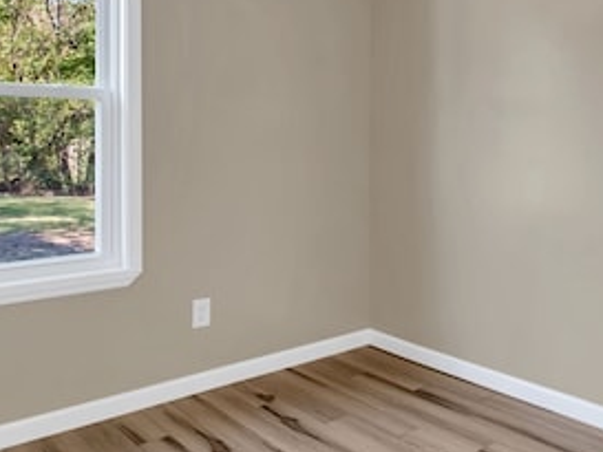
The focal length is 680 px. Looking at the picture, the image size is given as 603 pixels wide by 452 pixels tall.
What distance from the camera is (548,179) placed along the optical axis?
2.88 m

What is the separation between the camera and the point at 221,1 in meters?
3.19

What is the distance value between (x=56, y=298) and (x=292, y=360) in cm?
124

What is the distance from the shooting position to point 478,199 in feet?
10.5

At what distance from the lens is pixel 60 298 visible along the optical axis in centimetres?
296

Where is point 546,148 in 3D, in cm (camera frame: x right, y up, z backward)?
(109, 34, -287)

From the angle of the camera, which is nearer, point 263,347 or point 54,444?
point 54,444

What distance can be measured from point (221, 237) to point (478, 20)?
1621 millimetres

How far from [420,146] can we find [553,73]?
2.88 feet

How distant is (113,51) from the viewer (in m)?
2.99

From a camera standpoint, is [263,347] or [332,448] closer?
[332,448]

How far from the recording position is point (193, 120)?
3185 mm

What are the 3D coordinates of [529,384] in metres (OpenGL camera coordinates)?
(1.04, -0.72, -3.06)

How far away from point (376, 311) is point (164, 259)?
1.31 m

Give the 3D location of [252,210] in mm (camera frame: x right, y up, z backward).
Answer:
(-226, 89, -3436)

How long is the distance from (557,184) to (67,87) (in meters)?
2.13

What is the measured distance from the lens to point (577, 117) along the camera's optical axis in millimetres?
2725

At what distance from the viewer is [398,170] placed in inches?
144

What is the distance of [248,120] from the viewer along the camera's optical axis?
3353mm

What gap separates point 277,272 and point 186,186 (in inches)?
26.8
